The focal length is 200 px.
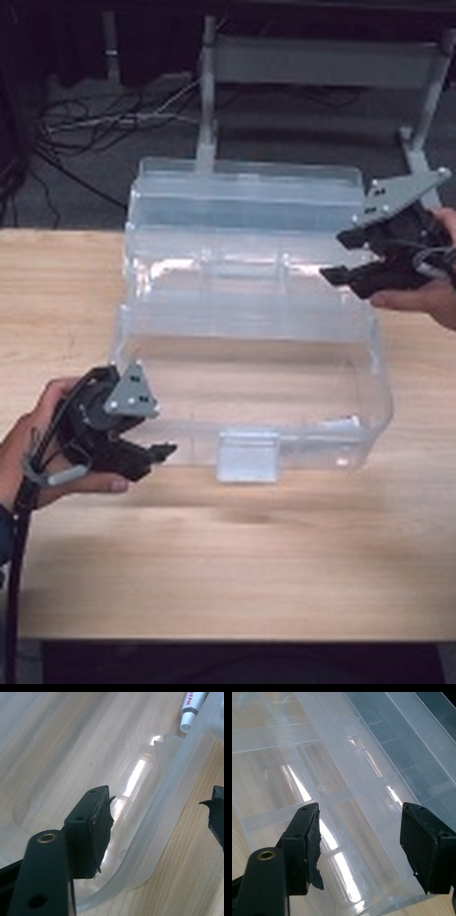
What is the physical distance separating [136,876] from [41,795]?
14.0 cm

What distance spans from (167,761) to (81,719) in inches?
5.08

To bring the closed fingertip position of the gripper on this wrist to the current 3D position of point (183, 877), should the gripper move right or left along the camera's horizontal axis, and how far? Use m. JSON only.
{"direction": "right", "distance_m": 0.031}

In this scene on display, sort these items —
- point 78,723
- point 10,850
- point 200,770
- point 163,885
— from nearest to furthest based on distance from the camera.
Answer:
point 163,885 → point 200,770 → point 10,850 → point 78,723

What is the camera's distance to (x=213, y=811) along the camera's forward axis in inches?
3.89

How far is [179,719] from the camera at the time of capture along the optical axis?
0.722ft

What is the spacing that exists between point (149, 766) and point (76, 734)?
0.343 ft

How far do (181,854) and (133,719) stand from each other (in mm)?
166

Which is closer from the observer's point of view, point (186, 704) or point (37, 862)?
point (37, 862)

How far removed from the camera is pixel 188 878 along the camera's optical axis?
16.1 centimetres

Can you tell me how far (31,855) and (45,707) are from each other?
0.913ft

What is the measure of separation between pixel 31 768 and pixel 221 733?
8.65 inches

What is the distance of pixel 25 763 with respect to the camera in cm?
26.7

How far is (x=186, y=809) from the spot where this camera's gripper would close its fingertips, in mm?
83

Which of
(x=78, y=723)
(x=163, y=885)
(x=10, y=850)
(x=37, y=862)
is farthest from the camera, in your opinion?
(x=78, y=723)

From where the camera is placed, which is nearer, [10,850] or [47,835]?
[47,835]

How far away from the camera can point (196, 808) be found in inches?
7.06

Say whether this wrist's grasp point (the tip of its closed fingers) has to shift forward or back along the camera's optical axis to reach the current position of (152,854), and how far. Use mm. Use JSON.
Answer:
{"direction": "forward", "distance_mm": 69}

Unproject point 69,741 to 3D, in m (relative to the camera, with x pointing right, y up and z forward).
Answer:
(-0.051, 0.077, 0.258)

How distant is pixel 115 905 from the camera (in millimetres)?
175

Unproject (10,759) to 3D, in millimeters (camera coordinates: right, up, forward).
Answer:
(-126, 56, 277)

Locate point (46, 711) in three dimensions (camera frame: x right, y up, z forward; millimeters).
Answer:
(-88, 127, 291)

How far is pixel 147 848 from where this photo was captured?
0.594 ft

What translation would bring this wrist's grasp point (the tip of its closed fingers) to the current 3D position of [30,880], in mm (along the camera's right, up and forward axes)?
(-51, -15, -50)

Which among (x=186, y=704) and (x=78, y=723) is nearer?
(x=186, y=704)

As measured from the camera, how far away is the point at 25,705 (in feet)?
1.012

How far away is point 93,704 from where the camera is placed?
10.59 inches
